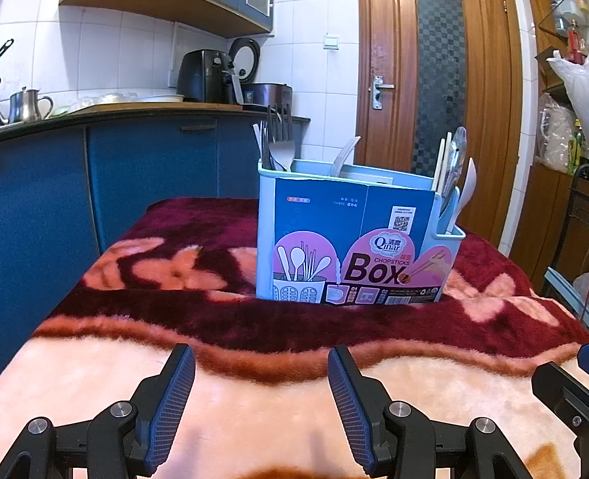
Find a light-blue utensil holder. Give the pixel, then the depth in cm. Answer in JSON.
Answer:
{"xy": [368, 193], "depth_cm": 20.8}

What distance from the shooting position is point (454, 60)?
1156mm

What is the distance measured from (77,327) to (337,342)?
0.667ft

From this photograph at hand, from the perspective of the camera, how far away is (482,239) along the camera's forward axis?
447mm

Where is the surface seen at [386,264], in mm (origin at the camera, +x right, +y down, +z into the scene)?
(76, 19, 237)

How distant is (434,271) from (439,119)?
4.478 feet

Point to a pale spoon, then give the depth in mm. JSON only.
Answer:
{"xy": [468, 181], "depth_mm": 252}

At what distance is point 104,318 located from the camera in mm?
201

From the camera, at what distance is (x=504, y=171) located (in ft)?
4.04

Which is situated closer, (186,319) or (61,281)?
(186,319)

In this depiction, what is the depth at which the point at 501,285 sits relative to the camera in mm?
330

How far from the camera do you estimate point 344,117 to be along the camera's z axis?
4.907 feet

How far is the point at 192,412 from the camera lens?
5.39 inches

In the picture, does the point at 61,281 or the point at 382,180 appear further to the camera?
the point at 61,281

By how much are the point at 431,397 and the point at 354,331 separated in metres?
0.08

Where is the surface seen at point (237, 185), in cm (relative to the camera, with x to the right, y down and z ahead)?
(-21.1, -20.5, 109.9)

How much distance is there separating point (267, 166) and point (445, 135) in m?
1.41

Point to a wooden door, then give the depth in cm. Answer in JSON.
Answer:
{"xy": [436, 86], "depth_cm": 124.3}

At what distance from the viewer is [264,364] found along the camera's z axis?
17.8 cm

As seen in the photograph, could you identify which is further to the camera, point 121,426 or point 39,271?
point 39,271
